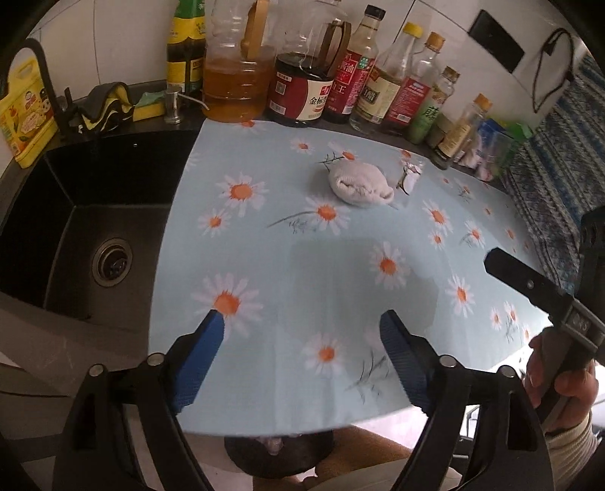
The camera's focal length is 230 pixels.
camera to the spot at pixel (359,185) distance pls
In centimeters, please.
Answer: Roughly 25.3 centimetres.
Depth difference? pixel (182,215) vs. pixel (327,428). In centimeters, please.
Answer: Roughly 6.2 centimetres.
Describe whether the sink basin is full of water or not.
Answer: The sink basin is not full of water; its drain is plainly visible.
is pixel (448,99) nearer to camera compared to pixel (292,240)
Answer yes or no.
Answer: No.
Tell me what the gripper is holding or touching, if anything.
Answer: The gripper's jaws are open and not holding anything.
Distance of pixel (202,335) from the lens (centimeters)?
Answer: Roughly 8.9 centimetres.
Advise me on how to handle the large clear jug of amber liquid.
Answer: Keep it upright and lift it by its handle.
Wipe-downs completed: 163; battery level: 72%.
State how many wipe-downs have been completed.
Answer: 163 wipe-downs
